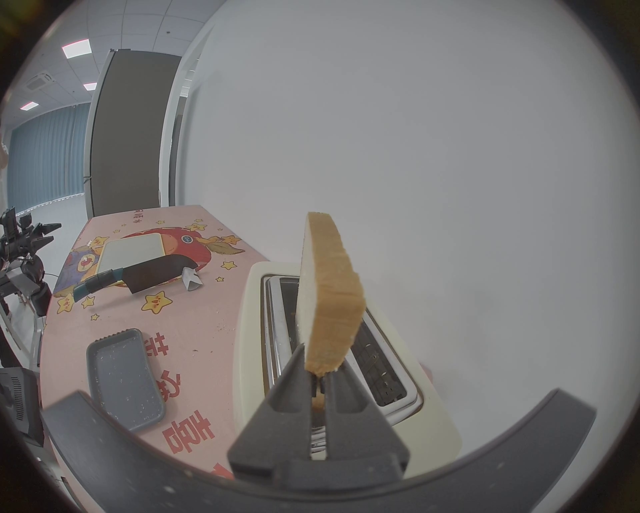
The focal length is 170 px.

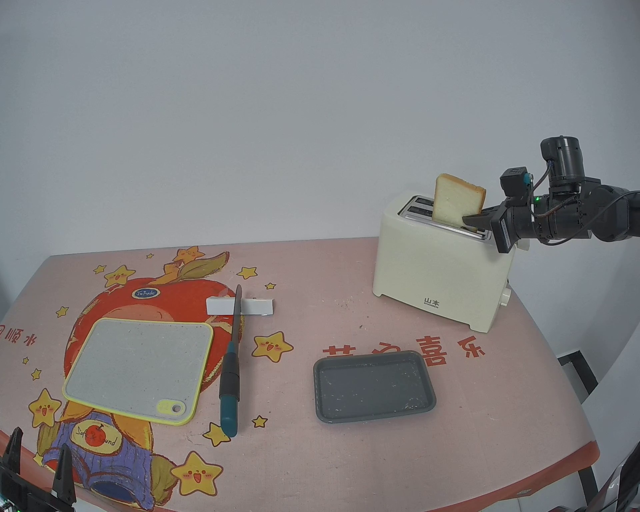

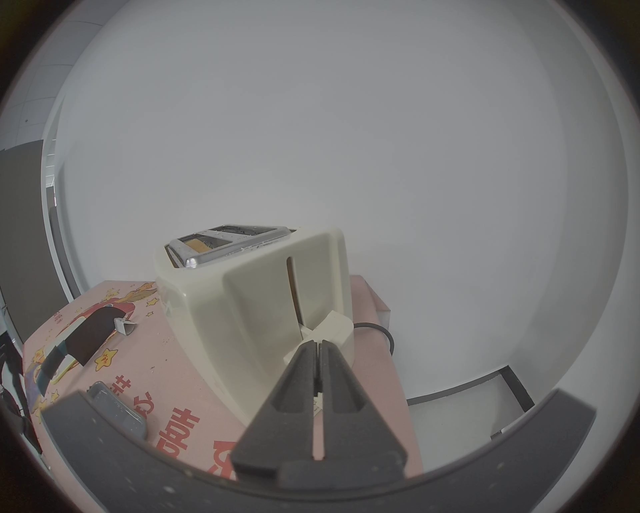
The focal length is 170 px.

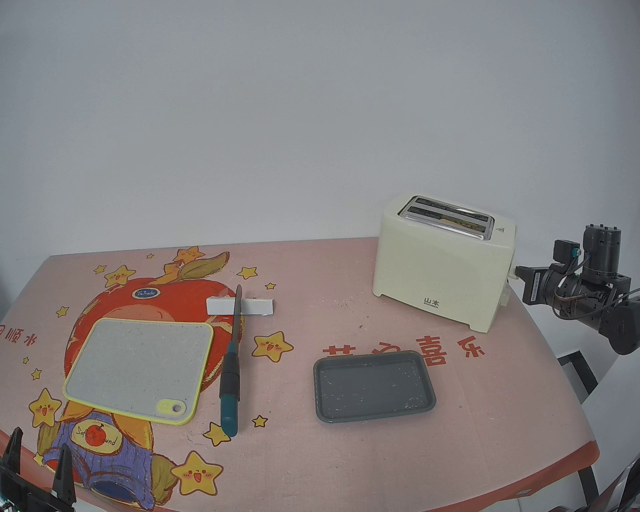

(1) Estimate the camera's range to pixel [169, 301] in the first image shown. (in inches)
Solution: 10.1
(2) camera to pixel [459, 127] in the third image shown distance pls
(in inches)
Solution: 9.6
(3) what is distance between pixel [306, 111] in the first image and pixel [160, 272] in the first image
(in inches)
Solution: 18.2
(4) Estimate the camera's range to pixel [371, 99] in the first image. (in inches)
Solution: 9.1
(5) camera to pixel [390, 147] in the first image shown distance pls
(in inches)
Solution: 9.3
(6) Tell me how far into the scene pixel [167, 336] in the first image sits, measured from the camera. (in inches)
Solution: 7.8
